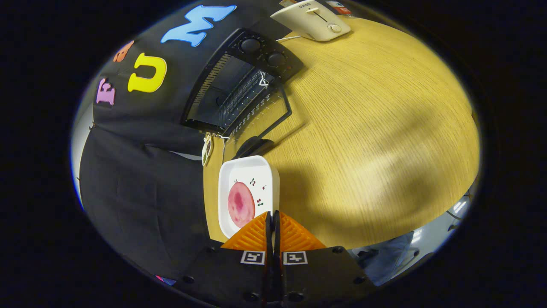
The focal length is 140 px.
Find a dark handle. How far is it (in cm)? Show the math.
Pixel: (254, 146)
Endpoints: (238, 148), (274, 143)
Span in the image = √((274 − 238)² + (148 − 143)²) = 36 px
Physical span ≈ 7.7 cm
Depth = focal length × physical span / span in the image = 140 × 7.7 / 36 = 29.9 cm
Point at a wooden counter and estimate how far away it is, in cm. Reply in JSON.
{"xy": [362, 128], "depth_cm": 15.9}
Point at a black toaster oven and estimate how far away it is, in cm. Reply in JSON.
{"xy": [239, 85], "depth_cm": 41.2}
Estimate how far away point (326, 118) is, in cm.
20.6
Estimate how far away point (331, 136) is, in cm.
19.6
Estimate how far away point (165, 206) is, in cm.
60.6
